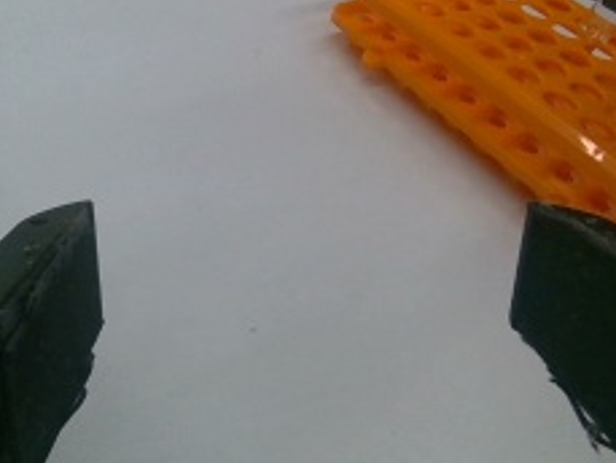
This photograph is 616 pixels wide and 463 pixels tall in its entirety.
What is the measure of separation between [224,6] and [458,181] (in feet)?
0.640

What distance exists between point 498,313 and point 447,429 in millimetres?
64

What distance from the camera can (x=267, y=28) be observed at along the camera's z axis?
0.378 meters

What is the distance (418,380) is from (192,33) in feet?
0.813

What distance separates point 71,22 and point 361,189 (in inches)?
8.05

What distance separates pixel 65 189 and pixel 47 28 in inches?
5.33

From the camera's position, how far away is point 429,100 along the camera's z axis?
0.333 meters

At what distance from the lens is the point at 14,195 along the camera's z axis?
24.5 cm

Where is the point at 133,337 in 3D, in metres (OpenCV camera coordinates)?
(-0.066, 0.040, 0.214)

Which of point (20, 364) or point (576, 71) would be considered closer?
point (20, 364)

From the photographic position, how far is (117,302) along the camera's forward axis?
22.2 centimetres

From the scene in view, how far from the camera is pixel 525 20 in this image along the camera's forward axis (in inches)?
13.56

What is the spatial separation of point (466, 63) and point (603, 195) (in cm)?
9.1

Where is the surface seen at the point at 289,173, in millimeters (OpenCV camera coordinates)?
(-10, -29, 292)

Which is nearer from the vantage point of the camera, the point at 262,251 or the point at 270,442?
the point at 270,442

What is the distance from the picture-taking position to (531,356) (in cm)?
24.9

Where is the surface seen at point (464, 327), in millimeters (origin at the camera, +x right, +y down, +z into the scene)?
(64, 40, 252)

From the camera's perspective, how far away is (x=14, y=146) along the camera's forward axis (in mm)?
264

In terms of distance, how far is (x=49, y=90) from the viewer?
295 mm

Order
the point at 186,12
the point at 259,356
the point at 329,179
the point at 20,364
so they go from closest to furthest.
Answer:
the point at 20,364 → the point at 259,356 → the point at 329,179 → the point at 186,12

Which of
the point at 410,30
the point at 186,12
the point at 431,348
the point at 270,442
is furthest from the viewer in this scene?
the point at 186,12

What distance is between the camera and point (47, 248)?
7.8 cm
